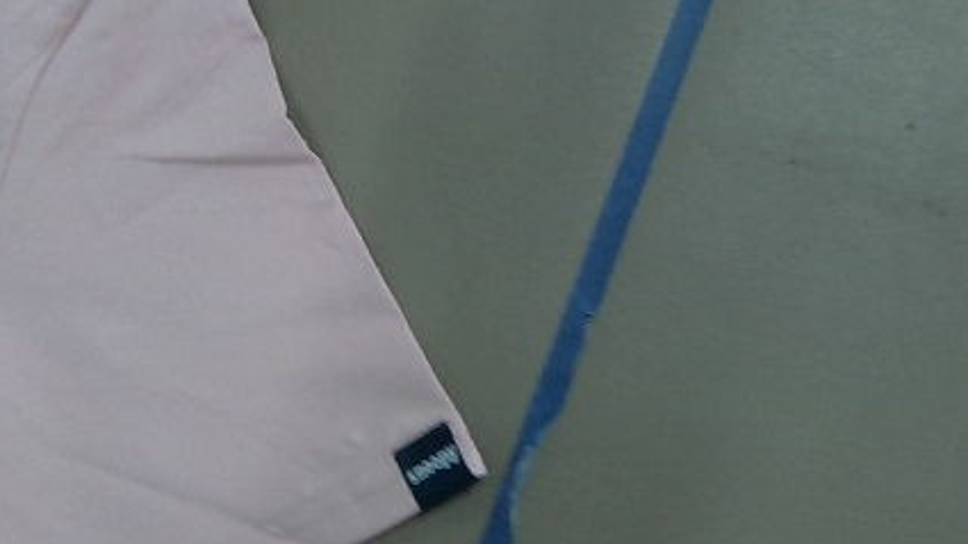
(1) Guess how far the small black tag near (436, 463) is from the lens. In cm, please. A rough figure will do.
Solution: Approximately 32 cm.
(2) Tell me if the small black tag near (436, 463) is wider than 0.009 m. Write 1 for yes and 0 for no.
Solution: 1
